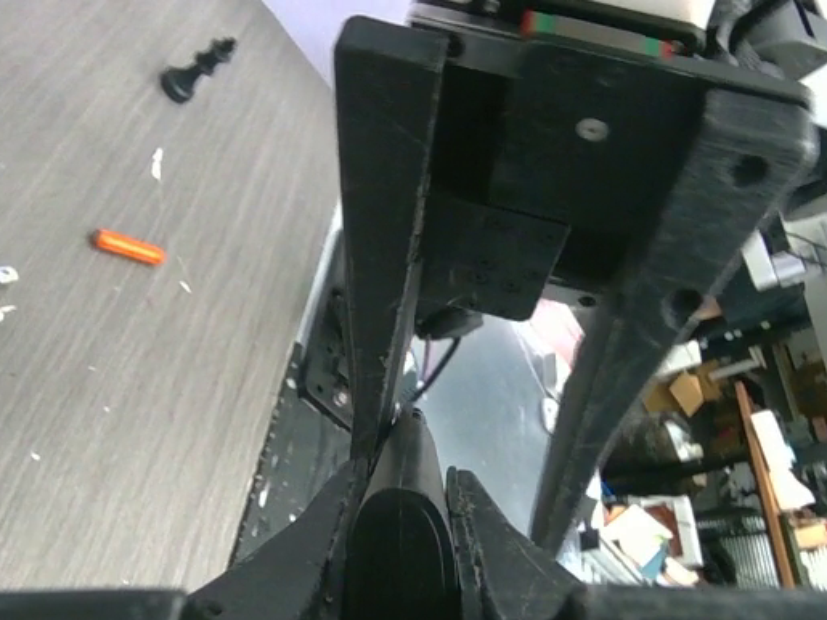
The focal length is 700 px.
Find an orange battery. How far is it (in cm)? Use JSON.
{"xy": [109, 241], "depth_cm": 40.5}
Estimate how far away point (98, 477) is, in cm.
36.0
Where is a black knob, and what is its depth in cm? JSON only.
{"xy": [180, 76], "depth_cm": 49.7}
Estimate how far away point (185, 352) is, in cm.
43.7
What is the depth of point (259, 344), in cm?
49.7
